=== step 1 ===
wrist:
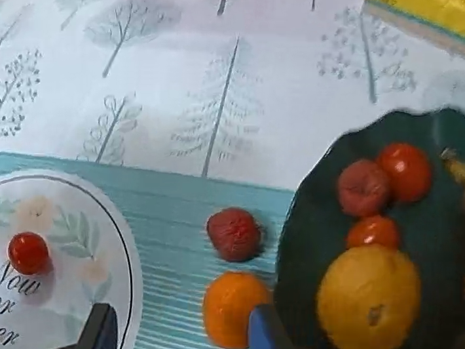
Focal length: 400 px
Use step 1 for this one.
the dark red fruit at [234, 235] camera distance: 0.212 meters
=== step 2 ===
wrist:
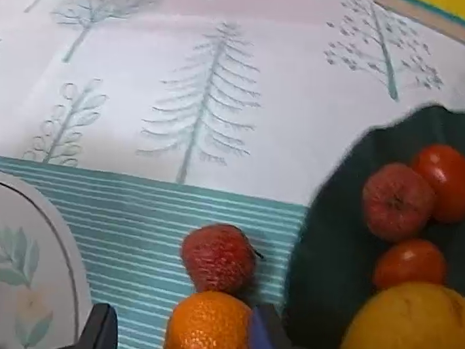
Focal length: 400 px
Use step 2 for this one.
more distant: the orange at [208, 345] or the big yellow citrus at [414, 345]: The orange
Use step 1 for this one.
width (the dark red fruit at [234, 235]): 0.029 meters
